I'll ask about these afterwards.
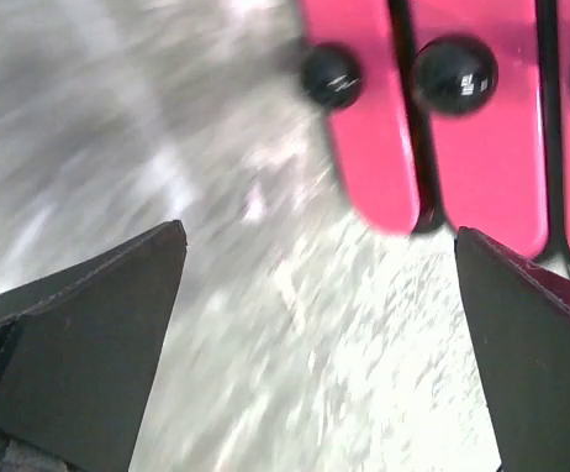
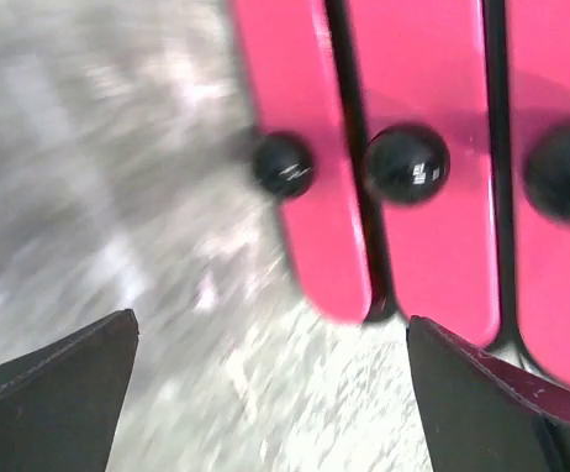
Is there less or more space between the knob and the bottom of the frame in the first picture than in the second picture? More
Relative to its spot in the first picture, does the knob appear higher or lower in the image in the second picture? Lower
